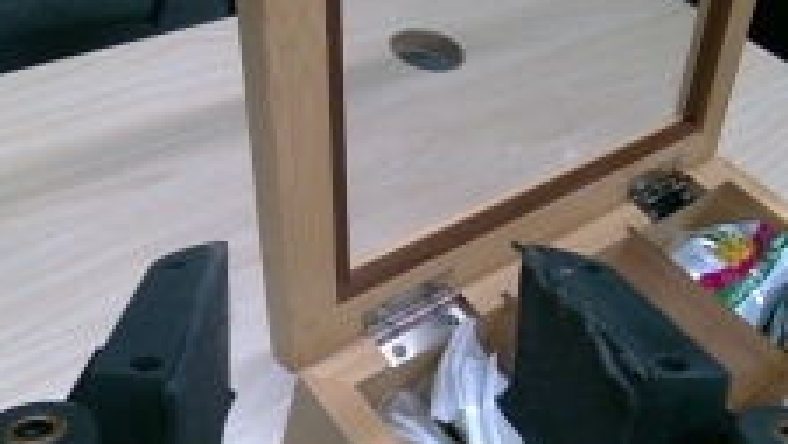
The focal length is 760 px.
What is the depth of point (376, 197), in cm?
22.9
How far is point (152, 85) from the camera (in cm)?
43.6
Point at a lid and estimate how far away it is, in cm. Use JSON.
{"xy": [527, 68], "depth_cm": 24.5}
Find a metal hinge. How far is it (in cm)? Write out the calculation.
Location: (411, 323)
Edges: (404, 295), (435, 345)
Size in the image = √((435 − 404)² + (345 − 295)²) = 59 px
Actual size ≈ 1.9 cm
Depth = focal length × actual size / size in the image = 760 × 1.9 / 59 = 24.5 cm
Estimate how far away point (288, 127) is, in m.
0.19
